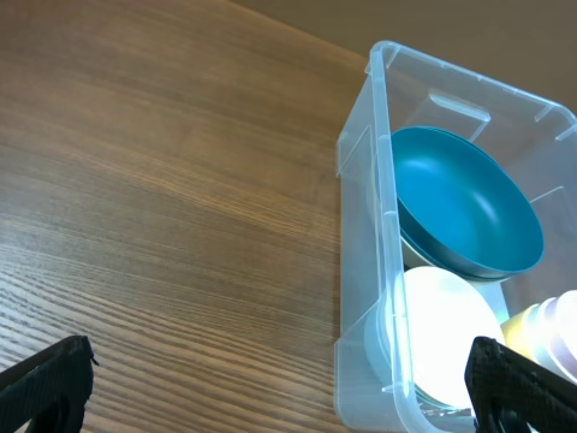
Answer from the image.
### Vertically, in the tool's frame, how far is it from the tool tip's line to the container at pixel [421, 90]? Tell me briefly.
Just 4 millimeters up.

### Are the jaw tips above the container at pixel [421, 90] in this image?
No.

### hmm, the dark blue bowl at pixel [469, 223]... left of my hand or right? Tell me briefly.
I'm going with right.

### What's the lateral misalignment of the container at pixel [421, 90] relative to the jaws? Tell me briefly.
Looks like 164 millimeters to the right.

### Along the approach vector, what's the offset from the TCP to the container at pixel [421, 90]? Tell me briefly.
The container at pixel [421, 90] is 408 millimeters ahead.

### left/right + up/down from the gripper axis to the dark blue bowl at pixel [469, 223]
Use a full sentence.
It's 227 millimeters to the right and 142 millimeters down in the gripper's frame.

